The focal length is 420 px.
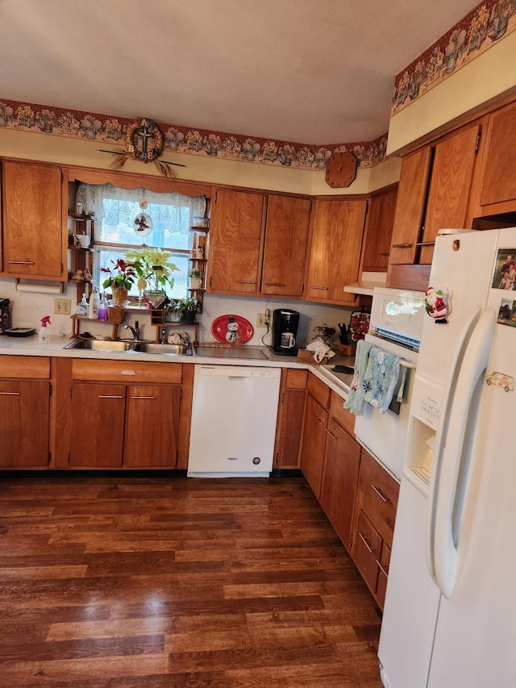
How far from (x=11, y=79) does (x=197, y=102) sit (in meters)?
1.08

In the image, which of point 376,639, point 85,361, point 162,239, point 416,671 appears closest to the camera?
point 416,671

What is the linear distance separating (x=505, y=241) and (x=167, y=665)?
185 cm

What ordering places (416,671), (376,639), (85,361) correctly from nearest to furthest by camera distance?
1. (416,671)
2. (376,639)
3. (85,361)

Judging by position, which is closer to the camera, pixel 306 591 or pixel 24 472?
pixel 306 591

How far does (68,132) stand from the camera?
2877 millimetres

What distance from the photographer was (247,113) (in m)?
2.65

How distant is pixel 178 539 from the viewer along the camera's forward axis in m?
2.34

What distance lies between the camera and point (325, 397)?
2678 mm

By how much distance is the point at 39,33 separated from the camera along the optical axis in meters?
1.89

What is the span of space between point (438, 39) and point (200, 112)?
4.95 feet

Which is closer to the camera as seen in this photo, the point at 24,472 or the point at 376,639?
the point at 376,639

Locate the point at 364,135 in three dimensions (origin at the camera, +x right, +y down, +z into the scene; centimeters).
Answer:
(74, -144, 288)

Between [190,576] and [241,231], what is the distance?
2262 millimetres

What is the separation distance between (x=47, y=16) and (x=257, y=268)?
6.11 ft

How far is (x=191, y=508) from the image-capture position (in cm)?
266

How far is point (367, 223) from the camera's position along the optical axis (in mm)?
2979

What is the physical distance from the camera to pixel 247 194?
310cm

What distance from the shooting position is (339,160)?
3068 mm

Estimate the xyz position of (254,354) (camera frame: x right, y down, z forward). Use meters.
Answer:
(-0.03, 0.08, 3.20)

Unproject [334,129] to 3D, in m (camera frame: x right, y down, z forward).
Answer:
(0.51, -1.44, 2.80)

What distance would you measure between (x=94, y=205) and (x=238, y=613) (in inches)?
111

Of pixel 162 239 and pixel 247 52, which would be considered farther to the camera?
pixel 162 239
